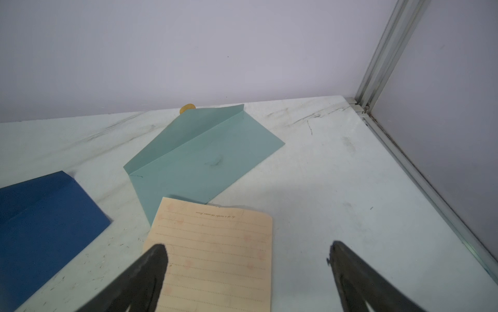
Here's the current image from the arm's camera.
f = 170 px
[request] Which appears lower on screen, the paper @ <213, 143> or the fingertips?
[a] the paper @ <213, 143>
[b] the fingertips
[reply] [b] the fingertips
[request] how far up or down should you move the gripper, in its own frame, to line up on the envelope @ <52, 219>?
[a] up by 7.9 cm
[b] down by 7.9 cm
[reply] [b] down by 7.9 cm
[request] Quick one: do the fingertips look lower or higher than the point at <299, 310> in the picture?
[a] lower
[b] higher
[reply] [b] higher
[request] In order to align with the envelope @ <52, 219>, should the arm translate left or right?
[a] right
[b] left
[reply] [b] left
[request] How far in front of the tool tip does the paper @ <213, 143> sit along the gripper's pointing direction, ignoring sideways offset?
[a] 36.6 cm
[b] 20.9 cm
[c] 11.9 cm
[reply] [b] 20.9 cm
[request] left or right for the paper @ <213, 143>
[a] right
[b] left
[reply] [b] left
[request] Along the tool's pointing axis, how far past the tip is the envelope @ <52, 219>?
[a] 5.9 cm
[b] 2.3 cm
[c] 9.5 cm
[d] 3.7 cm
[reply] [c] 9.5 cm
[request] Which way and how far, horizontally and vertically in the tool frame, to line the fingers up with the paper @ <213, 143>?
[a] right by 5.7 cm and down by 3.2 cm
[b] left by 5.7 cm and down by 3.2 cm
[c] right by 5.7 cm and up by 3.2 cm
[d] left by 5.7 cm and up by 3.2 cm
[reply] [b] left by 5.7 cm and down by 3.2 cm
